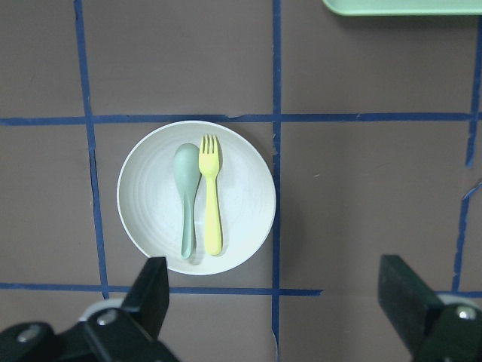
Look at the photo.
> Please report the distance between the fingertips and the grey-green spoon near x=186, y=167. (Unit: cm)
I estimate 29.6 cm.
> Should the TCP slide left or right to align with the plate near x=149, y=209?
The plate near x=149, y=209? left.
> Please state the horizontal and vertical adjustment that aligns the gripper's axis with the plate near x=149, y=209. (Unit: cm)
It's 14.7 cm to the left and 6.2 cm down.
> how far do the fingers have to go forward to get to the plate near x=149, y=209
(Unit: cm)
It's 29.4 cm.
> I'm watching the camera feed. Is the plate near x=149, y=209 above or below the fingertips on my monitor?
In the image, the plate near x=149, y=209 is above the fingertips.
